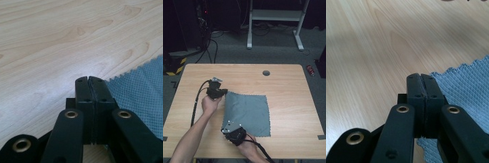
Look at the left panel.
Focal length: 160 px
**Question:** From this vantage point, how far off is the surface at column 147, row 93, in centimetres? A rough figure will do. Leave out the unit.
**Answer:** 18

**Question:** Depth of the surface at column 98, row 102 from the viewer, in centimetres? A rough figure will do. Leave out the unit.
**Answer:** 8

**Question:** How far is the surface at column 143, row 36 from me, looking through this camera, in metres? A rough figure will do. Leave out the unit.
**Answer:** 0.23

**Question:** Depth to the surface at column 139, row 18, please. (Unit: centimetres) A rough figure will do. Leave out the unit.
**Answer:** 25

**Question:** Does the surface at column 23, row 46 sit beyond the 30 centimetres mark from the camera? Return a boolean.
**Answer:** false

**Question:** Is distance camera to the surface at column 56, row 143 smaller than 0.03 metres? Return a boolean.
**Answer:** false

